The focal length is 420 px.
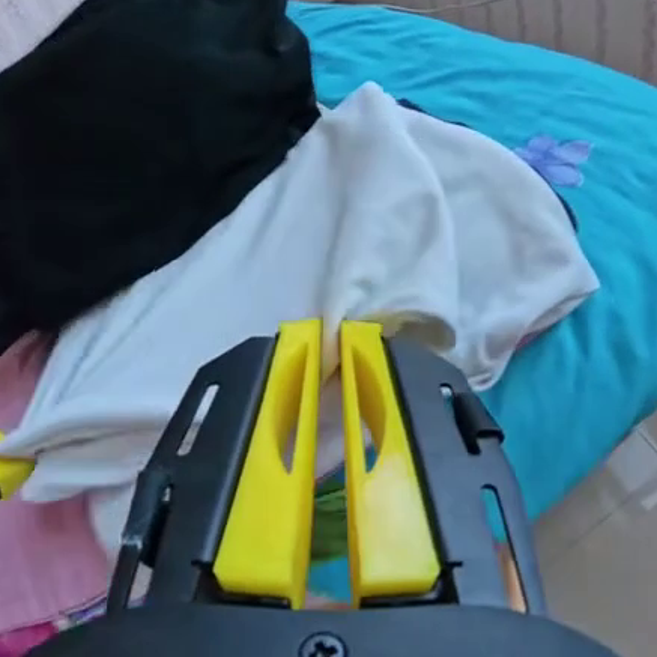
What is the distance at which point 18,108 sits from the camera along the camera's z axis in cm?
37.9

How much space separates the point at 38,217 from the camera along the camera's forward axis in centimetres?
40.8

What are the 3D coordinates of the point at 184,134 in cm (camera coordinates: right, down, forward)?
(-15.5, -20.8, 41.6)

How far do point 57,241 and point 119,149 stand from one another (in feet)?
0.403

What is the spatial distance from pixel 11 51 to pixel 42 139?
2.038m

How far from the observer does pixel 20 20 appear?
1.414 metres

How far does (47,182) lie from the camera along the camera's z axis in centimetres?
40.2

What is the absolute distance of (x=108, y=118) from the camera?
0.395 m

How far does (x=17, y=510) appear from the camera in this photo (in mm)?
416

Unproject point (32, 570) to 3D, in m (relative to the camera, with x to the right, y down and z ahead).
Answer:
(-0.337, 0.275, 0.370)

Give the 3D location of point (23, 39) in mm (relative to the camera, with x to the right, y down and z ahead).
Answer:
(-1508, -1425, 1491)

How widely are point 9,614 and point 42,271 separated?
40.5 centimetres

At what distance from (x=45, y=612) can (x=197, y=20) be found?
0.683m

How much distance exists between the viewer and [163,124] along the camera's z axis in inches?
16.08

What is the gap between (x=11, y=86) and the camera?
370 millimetres

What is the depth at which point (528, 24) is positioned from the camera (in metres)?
1.045

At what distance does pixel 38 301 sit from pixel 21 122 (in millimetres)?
212
